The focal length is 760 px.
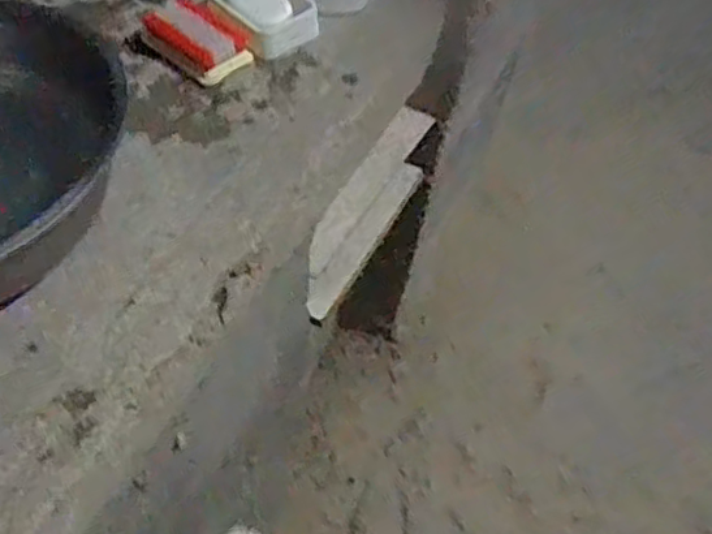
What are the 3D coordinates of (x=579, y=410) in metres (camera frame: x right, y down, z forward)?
(0.387, 0.255, 1.413)

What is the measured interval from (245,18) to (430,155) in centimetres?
33.9

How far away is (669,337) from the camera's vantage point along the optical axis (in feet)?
4.827

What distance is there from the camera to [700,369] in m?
1.411

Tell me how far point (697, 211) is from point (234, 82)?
100.9 centimetres

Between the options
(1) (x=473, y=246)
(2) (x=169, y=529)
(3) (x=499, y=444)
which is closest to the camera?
(2) (x=169, y=529)

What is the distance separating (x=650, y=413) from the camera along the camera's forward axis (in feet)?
4.701

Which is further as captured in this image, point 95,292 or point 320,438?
point 320,438

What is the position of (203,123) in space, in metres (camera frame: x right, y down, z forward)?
(-0.155, -0.146, 0.770)

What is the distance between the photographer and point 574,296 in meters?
1.571

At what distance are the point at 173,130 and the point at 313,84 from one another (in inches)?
5.99

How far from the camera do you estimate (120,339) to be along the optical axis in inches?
23.67

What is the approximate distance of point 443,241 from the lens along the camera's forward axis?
149.7 centimetres

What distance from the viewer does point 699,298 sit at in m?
1.481

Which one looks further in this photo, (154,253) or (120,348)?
(154,253)

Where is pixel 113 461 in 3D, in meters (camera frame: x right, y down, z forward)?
(-0.188, 0.152, 0.568)

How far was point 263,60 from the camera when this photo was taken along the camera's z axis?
2.695ft

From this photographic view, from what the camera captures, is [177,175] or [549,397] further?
[549,397]

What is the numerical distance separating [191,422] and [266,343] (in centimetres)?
15.8

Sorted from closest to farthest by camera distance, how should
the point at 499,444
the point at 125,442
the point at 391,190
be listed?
the point at 125,442 < the point at 391,190 < the point at 499,444

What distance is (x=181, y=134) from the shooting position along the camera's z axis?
0.761 meters

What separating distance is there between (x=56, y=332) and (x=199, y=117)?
0.930 feet

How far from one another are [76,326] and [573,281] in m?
1.167
